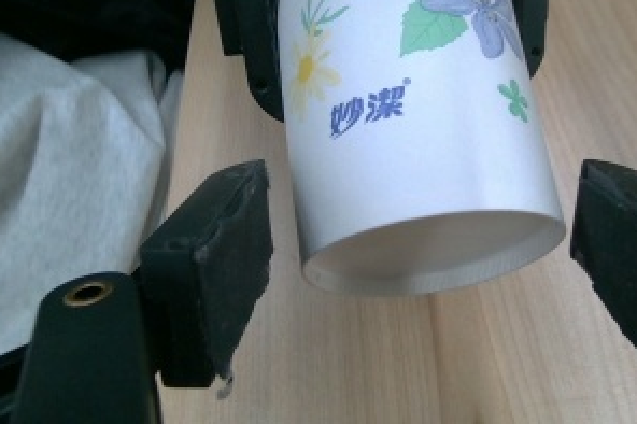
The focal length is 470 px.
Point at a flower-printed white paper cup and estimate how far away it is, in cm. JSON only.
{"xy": [425, 190], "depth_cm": 8.1}
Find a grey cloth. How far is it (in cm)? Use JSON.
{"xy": [48, 130], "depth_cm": 21.2}
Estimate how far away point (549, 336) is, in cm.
16.9
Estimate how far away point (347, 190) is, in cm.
8.6
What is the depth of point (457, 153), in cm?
8.3
